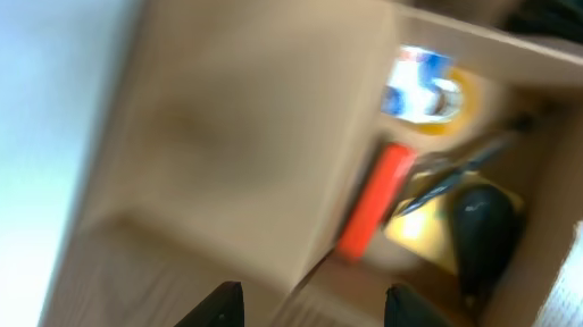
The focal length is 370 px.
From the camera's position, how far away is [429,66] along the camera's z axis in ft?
0.874

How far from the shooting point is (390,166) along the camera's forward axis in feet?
0.911

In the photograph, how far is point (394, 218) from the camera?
0.993 ft

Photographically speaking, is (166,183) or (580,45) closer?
(580,45)

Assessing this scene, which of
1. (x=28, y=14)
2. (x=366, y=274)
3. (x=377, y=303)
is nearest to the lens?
(x=377, y=303)

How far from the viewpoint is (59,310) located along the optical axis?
1.482ft

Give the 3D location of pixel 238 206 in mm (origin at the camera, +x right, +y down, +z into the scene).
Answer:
(-35, 29, 248)

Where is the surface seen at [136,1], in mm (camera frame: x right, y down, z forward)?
(-159, -167, 390)

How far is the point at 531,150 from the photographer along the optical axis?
275 mm

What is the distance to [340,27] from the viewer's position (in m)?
0.220

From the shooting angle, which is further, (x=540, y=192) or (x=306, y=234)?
(x=540, y=192)

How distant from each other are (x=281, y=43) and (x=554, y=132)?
0.216 m

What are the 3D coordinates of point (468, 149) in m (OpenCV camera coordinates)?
(0.143, -0.011, 0.289)

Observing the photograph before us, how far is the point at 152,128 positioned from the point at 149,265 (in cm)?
20.2

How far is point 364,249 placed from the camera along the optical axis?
0.296m

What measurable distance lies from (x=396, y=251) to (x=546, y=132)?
0.494 feet

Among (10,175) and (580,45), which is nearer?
(580,45)

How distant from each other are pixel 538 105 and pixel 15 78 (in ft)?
1.445

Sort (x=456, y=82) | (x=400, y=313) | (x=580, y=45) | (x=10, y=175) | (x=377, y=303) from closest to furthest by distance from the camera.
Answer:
(x=400, y=313), (x=580, y=45), (x=377, y=303), (x=456, y=82), (x=10, y=175)

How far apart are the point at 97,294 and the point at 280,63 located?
0.362 m

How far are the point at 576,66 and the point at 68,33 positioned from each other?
1.347ft

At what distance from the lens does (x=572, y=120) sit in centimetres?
25.2

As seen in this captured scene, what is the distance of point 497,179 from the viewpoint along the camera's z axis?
28.4 cm
